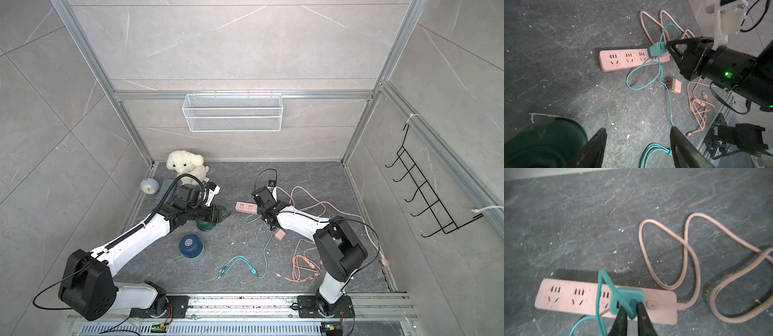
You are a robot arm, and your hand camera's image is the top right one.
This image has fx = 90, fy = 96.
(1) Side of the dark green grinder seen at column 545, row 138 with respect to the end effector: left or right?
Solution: Left.
